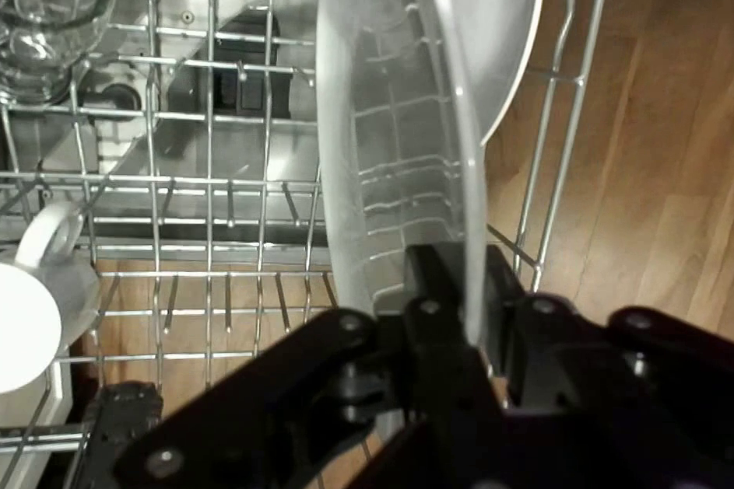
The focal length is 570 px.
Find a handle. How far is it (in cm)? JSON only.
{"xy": [51, 233], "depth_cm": 35.8}
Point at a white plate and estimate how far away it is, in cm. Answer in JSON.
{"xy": [398, 120], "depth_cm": 21.0}
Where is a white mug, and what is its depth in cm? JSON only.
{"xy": [3, 309], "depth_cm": 34.0}
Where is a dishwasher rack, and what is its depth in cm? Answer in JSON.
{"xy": [204, 221], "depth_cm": 45.5}
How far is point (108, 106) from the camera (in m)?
0.40
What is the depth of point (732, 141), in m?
1.21
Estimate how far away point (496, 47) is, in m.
0.28
